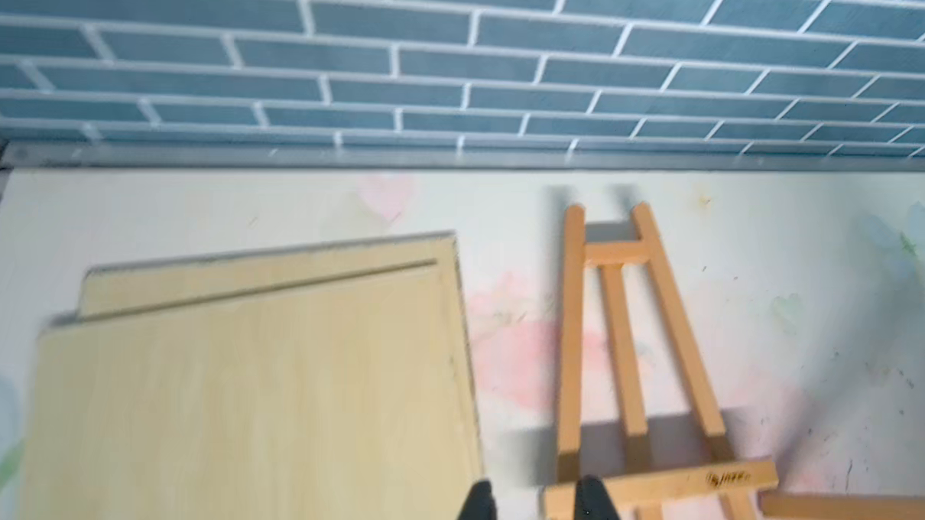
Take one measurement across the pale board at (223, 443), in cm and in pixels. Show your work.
Real size ≈ 32.1 cm
Endpoints: (27, 443), (477, 443)
Apparent size = 477 − 27 = 450 px
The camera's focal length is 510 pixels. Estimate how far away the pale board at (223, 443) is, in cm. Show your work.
Depth = focal length × real size ÷ apparent size = 510 × 32.1 ÷ 450 = 36.4 cm
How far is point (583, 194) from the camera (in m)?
0.54
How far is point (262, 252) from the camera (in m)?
0.45
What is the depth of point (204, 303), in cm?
42.0
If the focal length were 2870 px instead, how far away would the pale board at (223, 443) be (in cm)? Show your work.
Depth = focal length × real size ÷ apparent size = 2870 × 32.1 ÷ 450 = 204.7 cm
